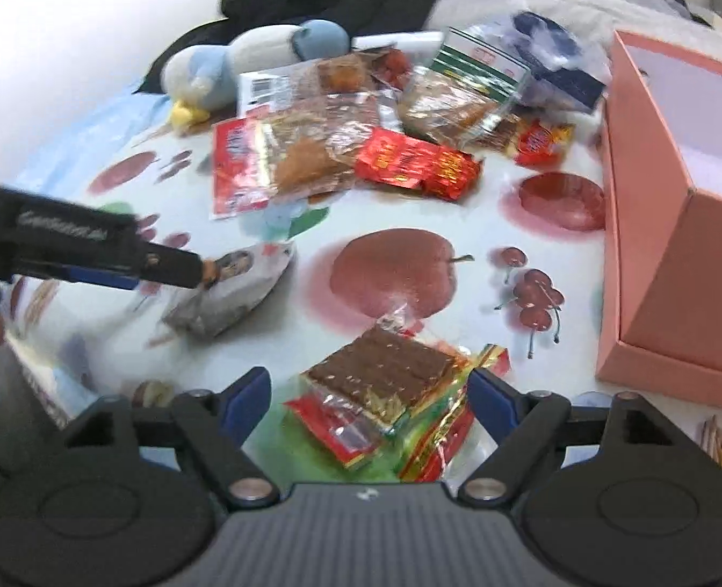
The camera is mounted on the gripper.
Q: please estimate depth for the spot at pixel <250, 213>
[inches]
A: 12.7
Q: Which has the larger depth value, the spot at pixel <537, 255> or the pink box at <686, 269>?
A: spot at pixel <537, 255>
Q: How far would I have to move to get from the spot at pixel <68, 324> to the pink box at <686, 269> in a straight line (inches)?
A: 15.3
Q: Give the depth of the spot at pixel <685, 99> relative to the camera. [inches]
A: 11.0
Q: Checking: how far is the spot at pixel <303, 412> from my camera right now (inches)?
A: 7.2
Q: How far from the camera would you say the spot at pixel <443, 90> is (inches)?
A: 13.7
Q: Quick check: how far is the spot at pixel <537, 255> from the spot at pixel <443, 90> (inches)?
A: 8.0
